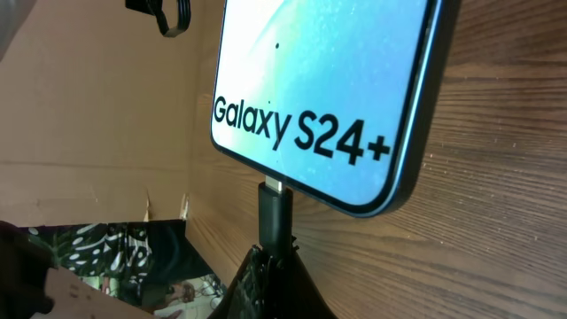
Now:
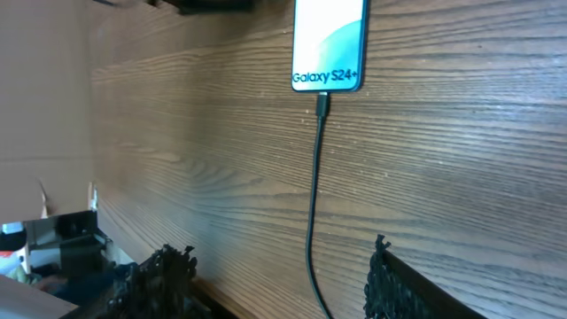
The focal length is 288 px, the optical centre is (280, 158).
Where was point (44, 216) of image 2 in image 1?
[146, 220]
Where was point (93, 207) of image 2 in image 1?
[183, 217]
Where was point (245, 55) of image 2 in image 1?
hidden
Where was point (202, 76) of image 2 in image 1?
hidden
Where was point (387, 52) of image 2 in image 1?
[546, 102]
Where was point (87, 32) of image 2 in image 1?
[199, 62]
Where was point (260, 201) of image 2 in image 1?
[363, 241]
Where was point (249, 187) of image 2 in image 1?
[352, 224]
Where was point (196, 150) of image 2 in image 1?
hidden
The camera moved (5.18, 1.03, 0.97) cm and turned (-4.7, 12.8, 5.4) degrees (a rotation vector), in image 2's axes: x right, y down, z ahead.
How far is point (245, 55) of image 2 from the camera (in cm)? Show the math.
Match in image 1: hidden, so can't triangulate
Estimated depth ≈ 34.3 cm
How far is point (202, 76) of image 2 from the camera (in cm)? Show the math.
Match in image 1: hidden, so can't triangulate
Estimated depth ≈ 40.6 cm
